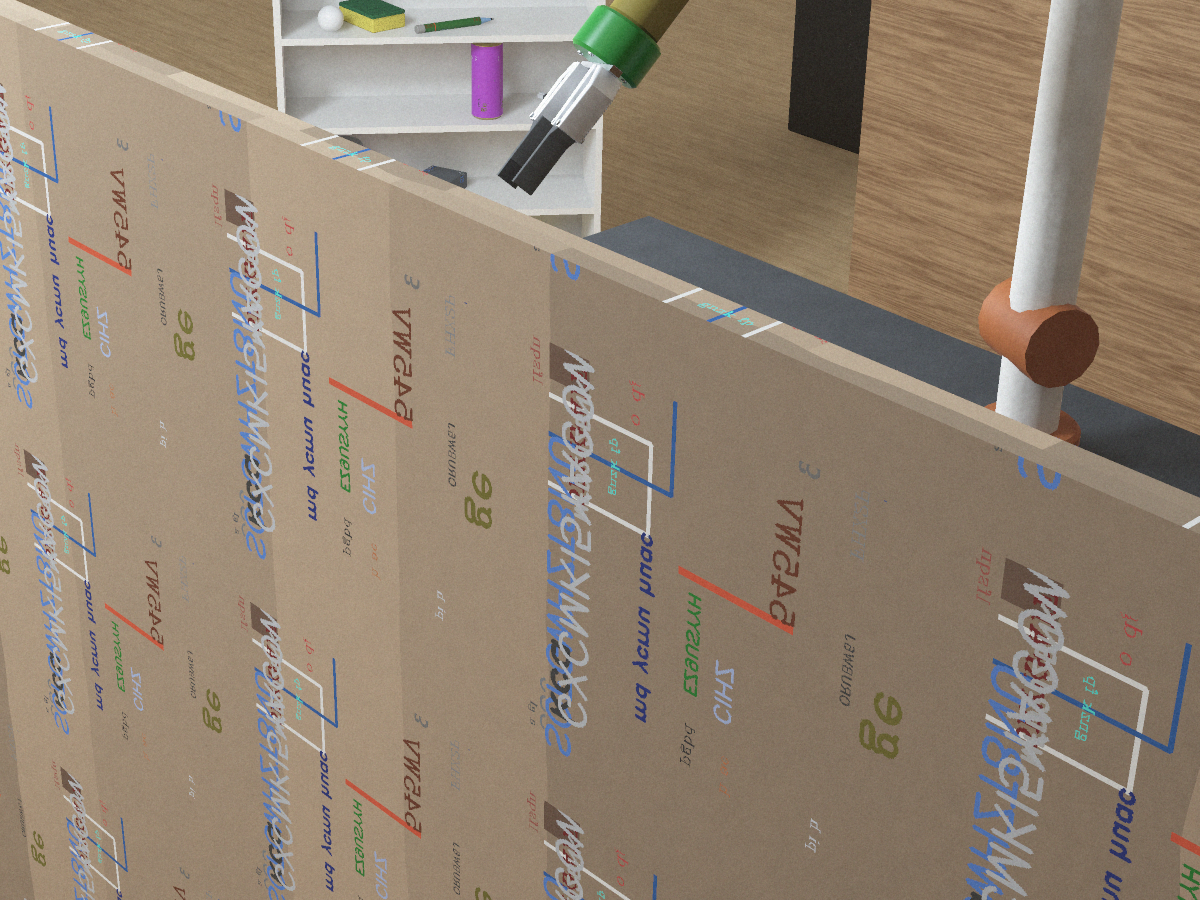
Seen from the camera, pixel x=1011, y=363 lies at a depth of 6 ft.
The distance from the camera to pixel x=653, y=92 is 17 ft.
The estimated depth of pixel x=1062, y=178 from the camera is 6 ft.
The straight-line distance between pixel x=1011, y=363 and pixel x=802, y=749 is 4 ft.
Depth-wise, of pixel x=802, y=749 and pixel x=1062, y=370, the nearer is pixel x=802, y=749.
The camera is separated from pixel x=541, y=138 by 5 ft.
